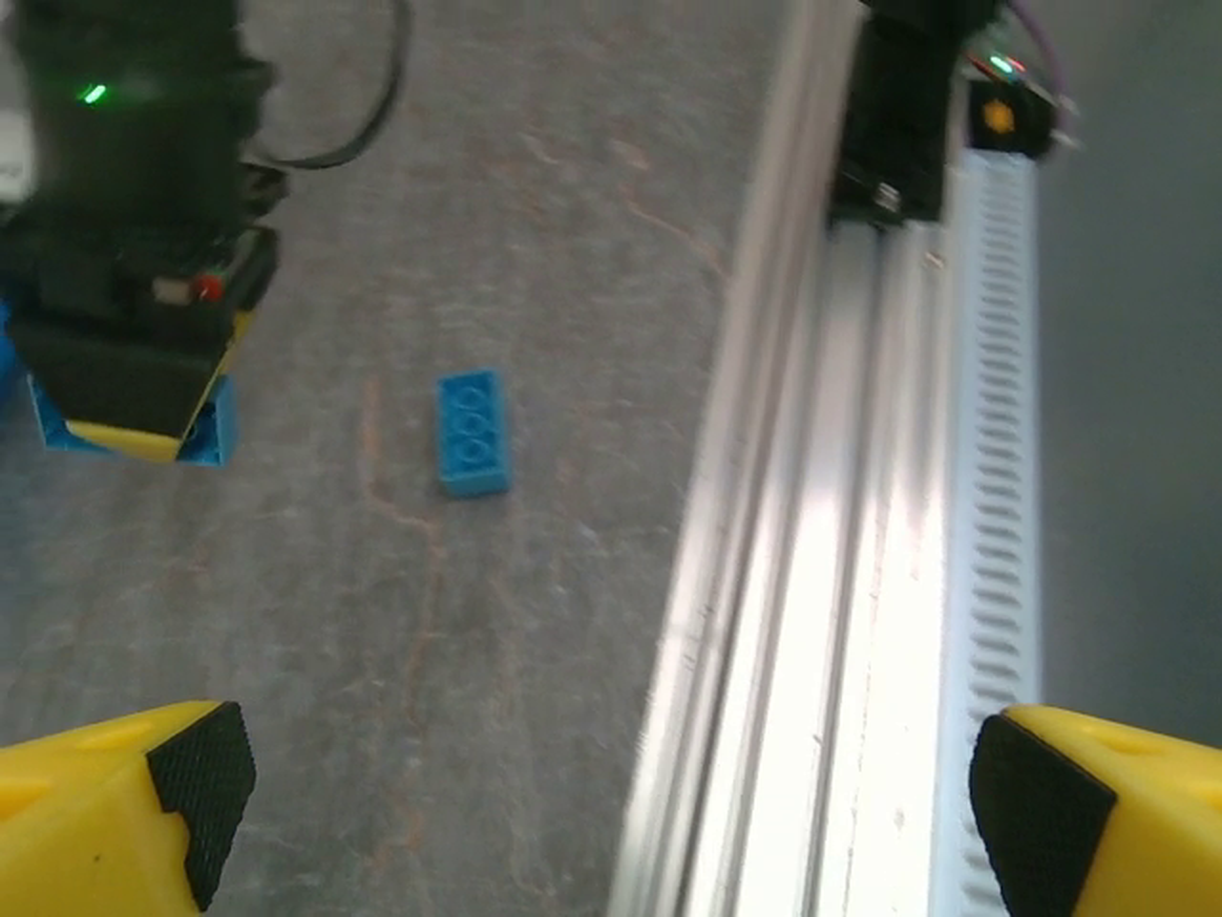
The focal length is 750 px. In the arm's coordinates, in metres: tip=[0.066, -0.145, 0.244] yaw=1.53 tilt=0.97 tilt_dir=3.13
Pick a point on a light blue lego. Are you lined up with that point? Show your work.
Light blue lego: at (472, 430)
Where the gripper would land if lowered vertically: (650, 840)
Error right in the image ≈ -0.084 m
Error up in the image ≈ 0.190 m
Image right, in the arm's axes = (cos(yaw), sin(yaw)) = (cos(1.53), sin(1.53)) = (0.041, 0.999)
Image up, in the arm's axes = (-sin(yaw), cos(yaw)) = (-0.999, 0.041)
Move = error right * image right + error up * image up = -0.084 * (0.041, 0.999) + 0.190 * (-0.999, 0.041) = (-0.193, -0.076) m
Goal = tip + move = (0.066, -0.145) + (-0.193, -0.076) = (-0.127, -0.221) m
Distance to move = sqrt((-0.193)^2 + (-0.076)^2) = 0.207 m
Lined up (within 0.02 m)? 0.207 >= 0.02, so no
